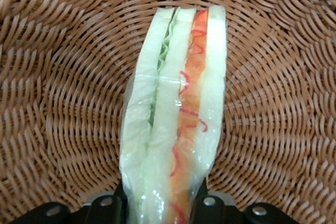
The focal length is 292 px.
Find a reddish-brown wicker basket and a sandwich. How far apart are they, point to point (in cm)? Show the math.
Reddish-brown wicker basket: pixel (307, 90), depth ≈ 22.6 cm
Sandwich: pixel (174, 127), depth ≈ 13.5 cm
Gap in the image plane ≈ 10.0 cm
Depth gap = 22.6 - 13.5 = 9.1 cm
Distance = √(gap in the image plane² + depth gap²) = √(10.0² + 9.1²) = 13.5 cm
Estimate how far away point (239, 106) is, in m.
0.226
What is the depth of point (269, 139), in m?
0.229
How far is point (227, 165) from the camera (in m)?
0.234
